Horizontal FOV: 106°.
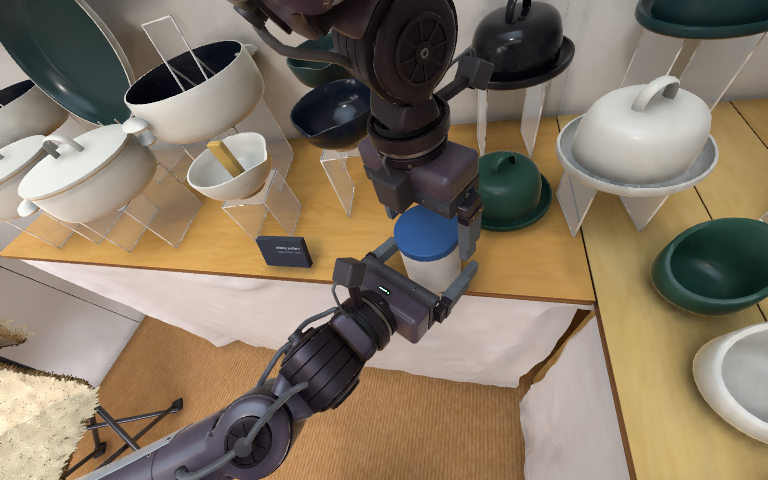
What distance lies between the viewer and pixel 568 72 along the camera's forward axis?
512mm

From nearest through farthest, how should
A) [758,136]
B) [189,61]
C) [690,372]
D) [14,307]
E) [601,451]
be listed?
[690,372]
[601,451]
[758,136]
[189,61]
[14,307]

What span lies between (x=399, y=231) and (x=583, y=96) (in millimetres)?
466

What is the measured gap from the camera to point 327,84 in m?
0.44

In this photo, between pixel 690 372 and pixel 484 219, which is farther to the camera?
pixel 484 219

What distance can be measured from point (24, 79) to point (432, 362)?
4.376 feet

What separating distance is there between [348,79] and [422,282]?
31.8 cm

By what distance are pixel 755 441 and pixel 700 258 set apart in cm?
18.6

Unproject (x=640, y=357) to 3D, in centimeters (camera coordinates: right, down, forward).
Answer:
(28.1, 12.9, 32.2)

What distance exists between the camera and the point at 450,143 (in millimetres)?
255

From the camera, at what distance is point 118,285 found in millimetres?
833

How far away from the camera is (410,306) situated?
0.32m

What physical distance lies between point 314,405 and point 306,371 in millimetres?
33

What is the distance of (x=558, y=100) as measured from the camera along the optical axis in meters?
0.55

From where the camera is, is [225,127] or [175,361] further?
[175,361]

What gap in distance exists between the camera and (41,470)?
72.3 centimetres

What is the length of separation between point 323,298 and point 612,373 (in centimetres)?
45.0

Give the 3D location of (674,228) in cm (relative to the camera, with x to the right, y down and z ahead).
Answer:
(39.2, -1.6, 39.6)

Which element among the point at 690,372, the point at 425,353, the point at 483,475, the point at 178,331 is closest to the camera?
the point at 690,372

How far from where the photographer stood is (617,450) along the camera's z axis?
0.32 m

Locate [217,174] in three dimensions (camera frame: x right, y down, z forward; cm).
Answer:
(-28.2, -11.1, 49.7)

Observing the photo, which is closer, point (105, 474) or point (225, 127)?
point (105, 474)

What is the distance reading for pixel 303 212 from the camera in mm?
582
